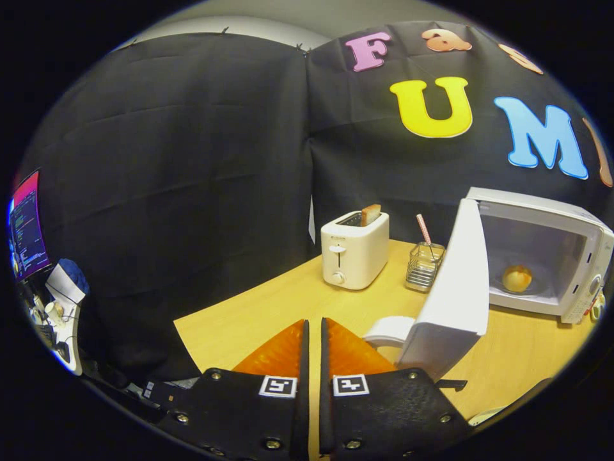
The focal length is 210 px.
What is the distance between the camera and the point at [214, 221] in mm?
It's 715 mm away.
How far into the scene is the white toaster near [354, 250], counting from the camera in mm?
I'd say 434 mm.
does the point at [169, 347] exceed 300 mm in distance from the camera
Yes.
